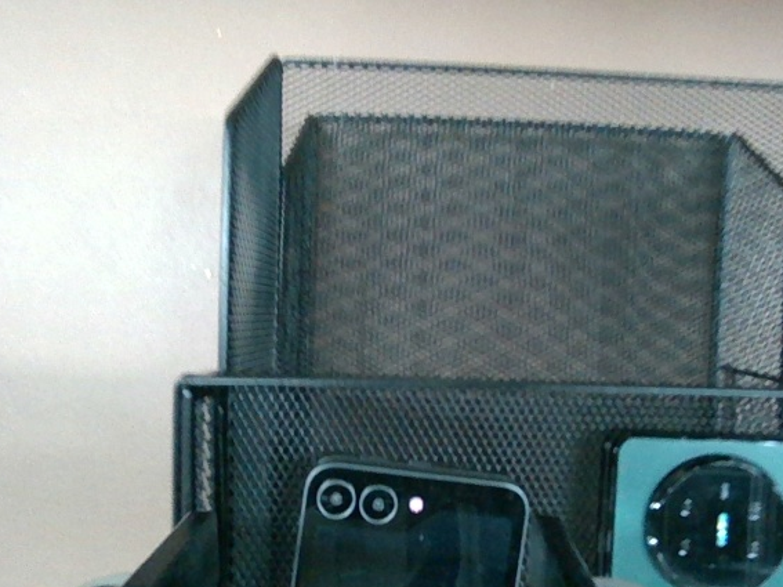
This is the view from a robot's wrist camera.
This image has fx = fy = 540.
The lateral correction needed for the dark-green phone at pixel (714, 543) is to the right.
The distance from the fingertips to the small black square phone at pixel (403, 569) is 2 cm.
